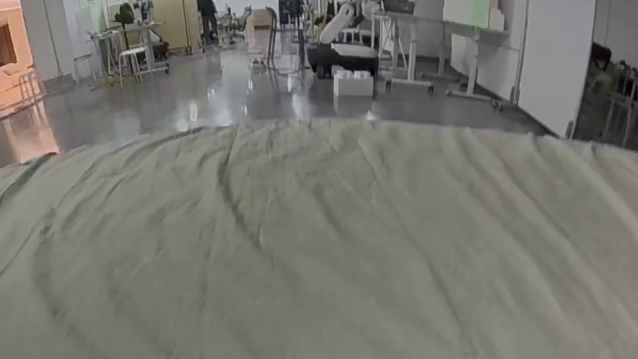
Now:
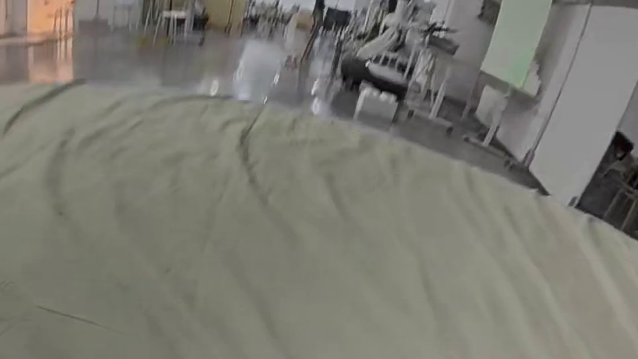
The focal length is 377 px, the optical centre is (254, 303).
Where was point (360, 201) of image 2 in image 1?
[354, 209]
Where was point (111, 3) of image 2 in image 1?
[70, 57]
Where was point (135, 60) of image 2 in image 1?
[108, 106]
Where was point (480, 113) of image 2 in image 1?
[456, 63]
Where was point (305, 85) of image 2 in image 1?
[280, 84]
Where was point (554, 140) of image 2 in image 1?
[536, 71]
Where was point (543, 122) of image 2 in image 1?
[519, 54]
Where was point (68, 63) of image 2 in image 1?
[46, 127]
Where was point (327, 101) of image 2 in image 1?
[304, 94]
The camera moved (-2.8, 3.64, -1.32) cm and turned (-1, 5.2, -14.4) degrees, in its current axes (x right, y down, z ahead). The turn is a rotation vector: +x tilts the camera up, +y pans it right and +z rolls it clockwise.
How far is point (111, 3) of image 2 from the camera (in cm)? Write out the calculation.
In image 1: (70, 57)
Lens distortion: too large to triangulate
Estimated depth ≈ 465.4 cm
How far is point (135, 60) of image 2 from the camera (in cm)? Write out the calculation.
In image 1: (108, 106)
Lens distortion: too large to triangulate
Estimated depth ≈ 341.9 cm
